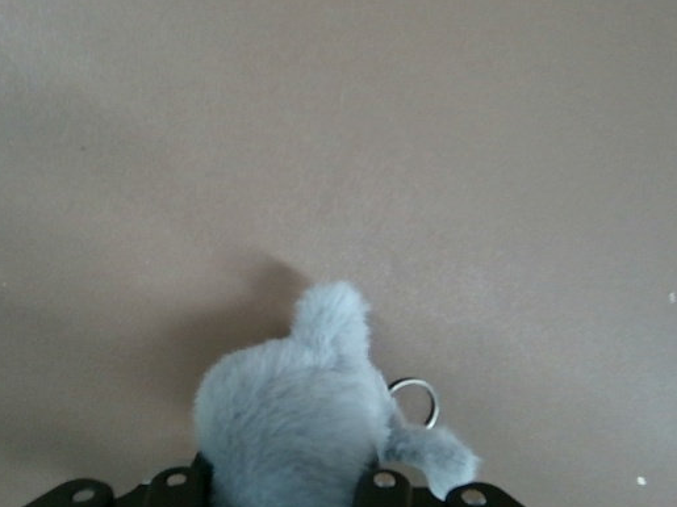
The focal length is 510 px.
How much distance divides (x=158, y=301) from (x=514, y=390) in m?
0.140

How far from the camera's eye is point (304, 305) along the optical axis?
150 mm

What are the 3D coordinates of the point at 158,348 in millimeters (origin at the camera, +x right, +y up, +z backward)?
(-59, -31, -164)

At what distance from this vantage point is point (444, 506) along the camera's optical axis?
10.8 cm

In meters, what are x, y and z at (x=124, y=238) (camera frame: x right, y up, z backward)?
(-0.068, 0.005, -0.159)

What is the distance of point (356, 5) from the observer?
0.565 ft

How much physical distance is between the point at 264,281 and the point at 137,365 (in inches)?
1.95

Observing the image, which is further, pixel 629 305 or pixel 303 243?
pixel 629 305

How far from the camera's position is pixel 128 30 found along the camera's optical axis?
15.4 cm

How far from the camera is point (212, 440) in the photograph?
126 millimetres

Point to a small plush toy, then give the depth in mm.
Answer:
(296,439), 121 mm

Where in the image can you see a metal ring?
(414,403)

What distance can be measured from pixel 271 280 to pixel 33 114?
0.288 feet

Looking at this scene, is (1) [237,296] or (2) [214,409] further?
(1) [237,296]

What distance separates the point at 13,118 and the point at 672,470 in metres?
0.294

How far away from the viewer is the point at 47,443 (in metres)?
0.158

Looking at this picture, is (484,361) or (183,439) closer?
(183,439)

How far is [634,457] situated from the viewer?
22.2cm

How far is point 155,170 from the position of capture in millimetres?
160
